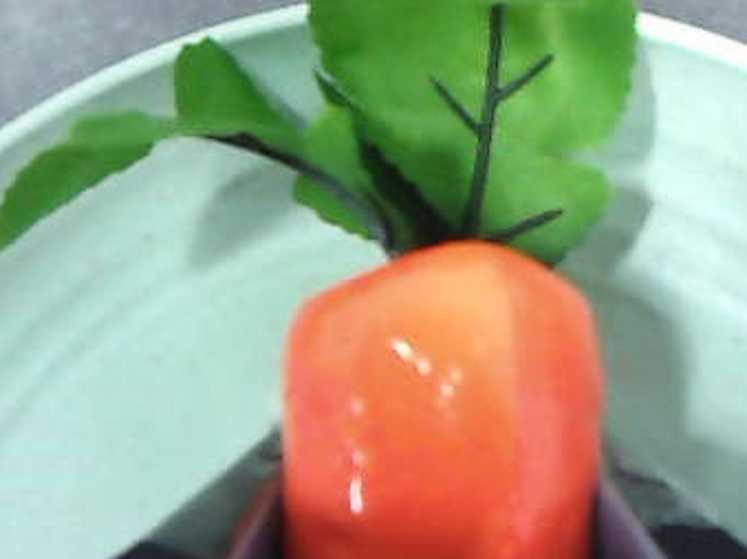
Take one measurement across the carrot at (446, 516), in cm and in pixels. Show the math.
True size ~ 3.2 cm
Edge pixels: (285, 516), (589, 516)
Apparent size = 589 - 285 = 304 px
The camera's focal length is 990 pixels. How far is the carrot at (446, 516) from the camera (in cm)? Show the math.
Depth = focal length * true size / apparent size = 990 * 3.2 / 304 = 10.4 cm
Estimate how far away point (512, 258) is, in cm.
11.1
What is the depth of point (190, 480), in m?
0.151
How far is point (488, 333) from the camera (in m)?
0.101
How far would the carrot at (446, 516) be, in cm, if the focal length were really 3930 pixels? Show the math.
Depth = focal length * true size / apparent size = 3930 * 3.2 / 304 = 41.4 cm
